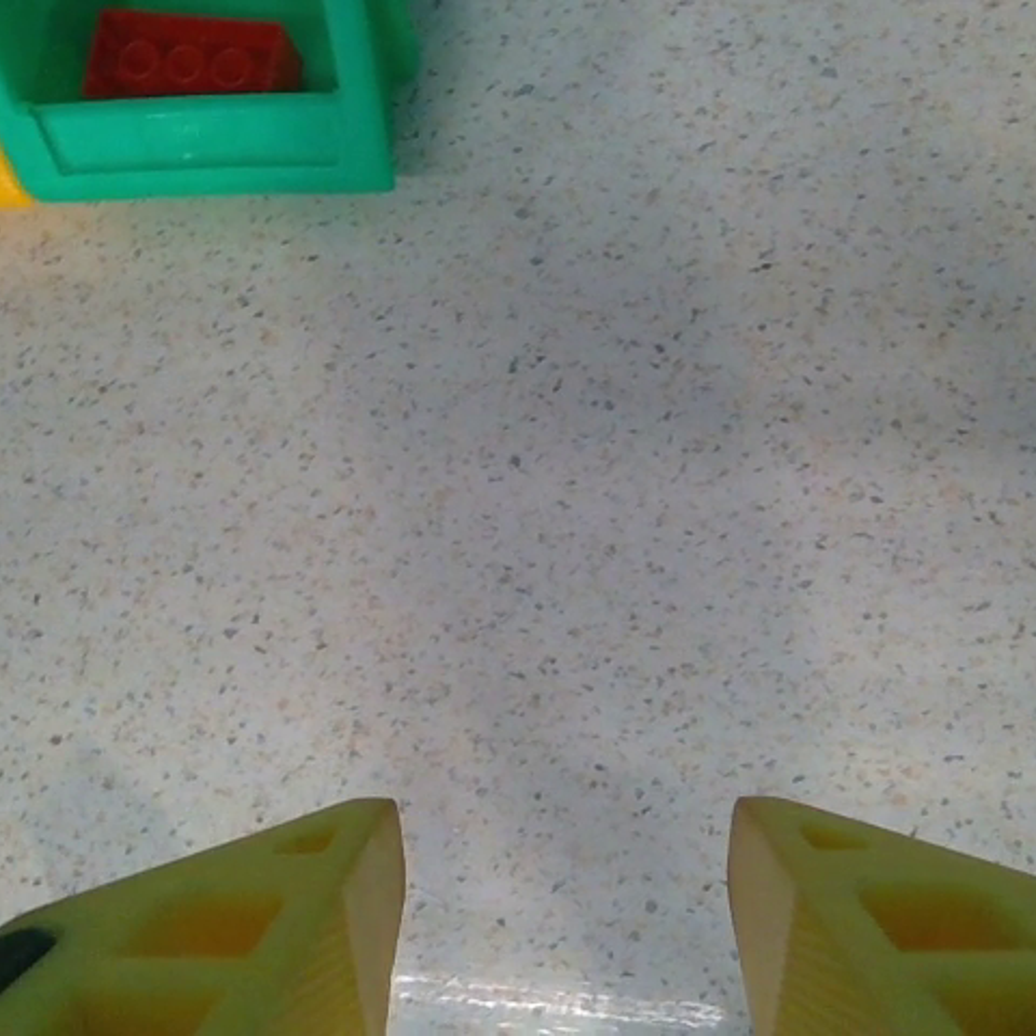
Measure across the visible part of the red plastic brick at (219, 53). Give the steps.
Real span ≈ 6.8 cm
Opposite edges: (91, 53), (296, 53)
Span in the image = 296 - 91 = 205 px
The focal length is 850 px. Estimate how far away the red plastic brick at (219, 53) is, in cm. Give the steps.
Distance from the camera = focal length * real span / span in the image = 850 * 6.8 / 205 = 28.2 cm
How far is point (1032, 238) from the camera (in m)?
0.264
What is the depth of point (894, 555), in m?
0.259
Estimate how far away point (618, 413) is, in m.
0.273
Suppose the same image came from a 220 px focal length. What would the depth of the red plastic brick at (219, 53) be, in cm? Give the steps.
Distance from the camera = focal length * real span / span in the image = 220 * 6.8 / 205 = 7.3 cm
